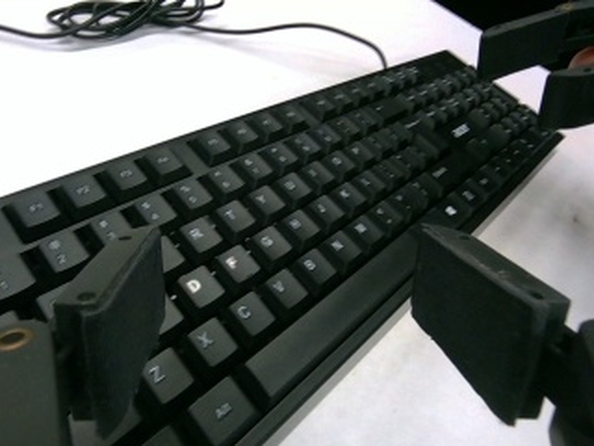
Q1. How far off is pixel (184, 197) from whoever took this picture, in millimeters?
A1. I'd say 169 millimeters.

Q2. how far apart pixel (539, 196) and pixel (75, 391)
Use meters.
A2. It's about 0.332 meters.

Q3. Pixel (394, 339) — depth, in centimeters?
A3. Estimated at 18.9 centimeters.

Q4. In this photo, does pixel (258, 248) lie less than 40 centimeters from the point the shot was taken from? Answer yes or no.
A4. Yes

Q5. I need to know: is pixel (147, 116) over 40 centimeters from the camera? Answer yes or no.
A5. No

